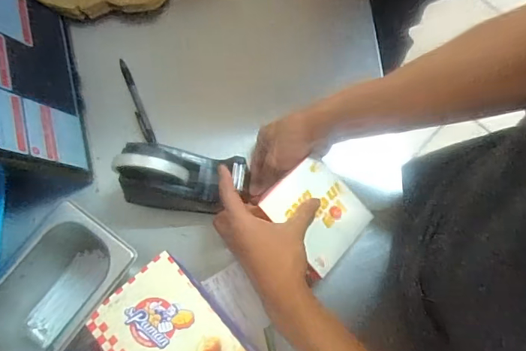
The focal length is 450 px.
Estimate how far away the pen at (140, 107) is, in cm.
62.8
